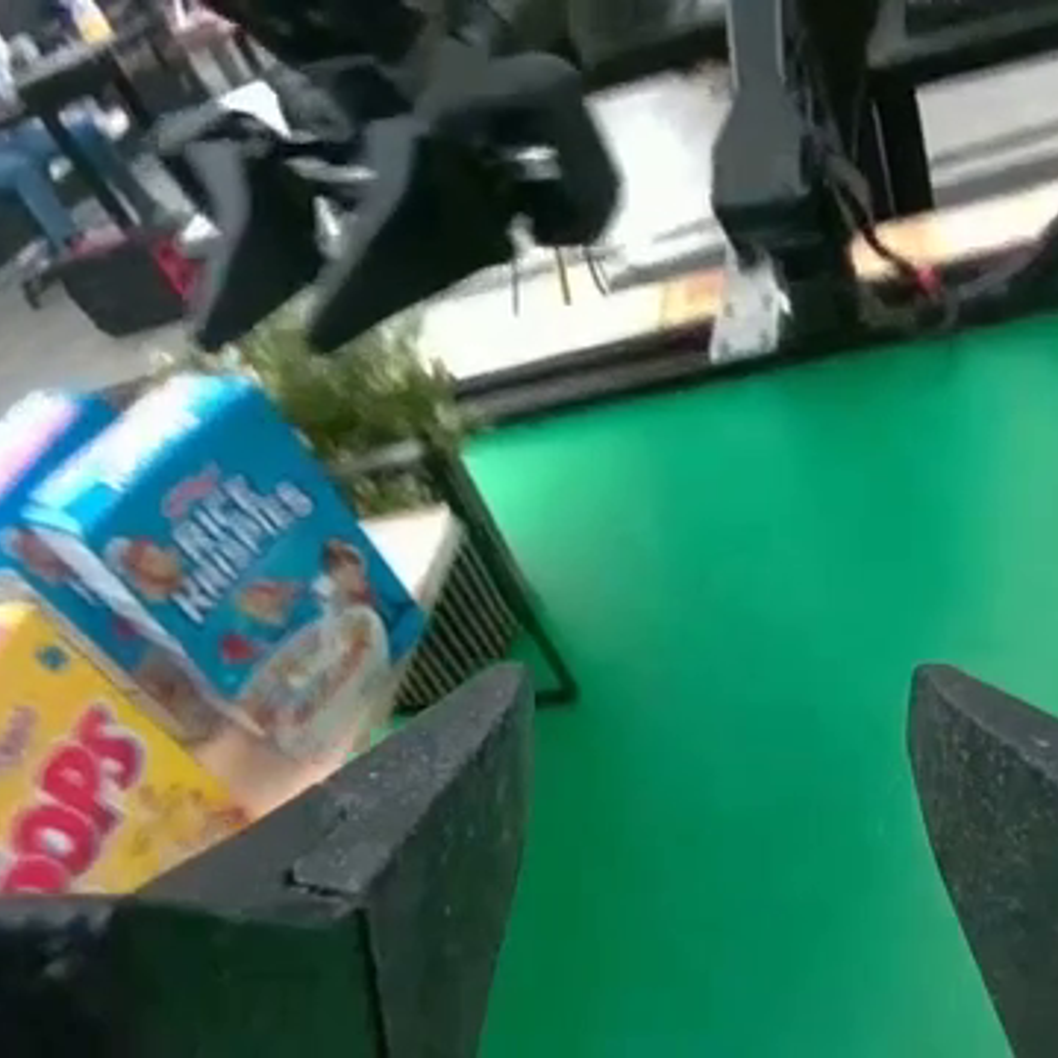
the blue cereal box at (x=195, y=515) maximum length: 5.2 inches
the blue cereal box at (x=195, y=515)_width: 3.0 inches
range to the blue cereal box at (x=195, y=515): 11.5 inches
